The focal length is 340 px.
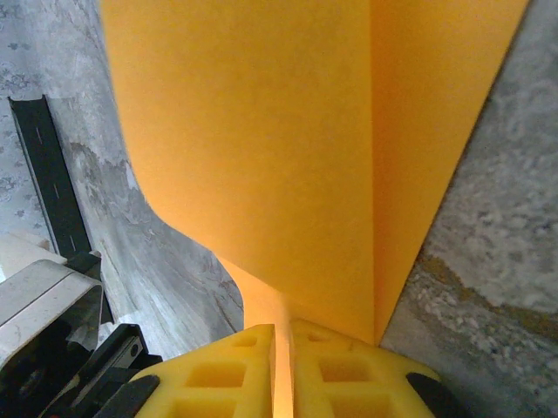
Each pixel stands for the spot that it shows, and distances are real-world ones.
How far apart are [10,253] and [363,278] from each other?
4.70 inches

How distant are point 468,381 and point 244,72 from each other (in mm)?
78

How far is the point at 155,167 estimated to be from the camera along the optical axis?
133mm

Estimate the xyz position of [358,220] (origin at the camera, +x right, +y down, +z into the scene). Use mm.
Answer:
(16, 2, 68)

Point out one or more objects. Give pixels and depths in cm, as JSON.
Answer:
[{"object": "paper", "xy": [288, 131], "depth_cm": 7.5}]

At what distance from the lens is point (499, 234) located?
1.92 inches

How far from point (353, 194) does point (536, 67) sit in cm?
3.4

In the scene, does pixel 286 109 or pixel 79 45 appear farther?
pixel 79 45

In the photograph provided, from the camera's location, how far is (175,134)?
115mm

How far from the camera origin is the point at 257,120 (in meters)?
0.082

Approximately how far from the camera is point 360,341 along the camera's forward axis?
77mm

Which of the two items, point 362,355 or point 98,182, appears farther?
point 98,182

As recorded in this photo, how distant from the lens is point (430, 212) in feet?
0.183

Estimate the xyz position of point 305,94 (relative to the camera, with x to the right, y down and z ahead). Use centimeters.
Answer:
(0.5, -2.3, 6.9)

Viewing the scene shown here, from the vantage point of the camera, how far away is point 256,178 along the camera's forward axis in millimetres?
88

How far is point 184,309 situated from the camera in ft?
0.629

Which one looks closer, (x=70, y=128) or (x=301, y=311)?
(x=301, y=311)

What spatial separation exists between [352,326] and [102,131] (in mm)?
235
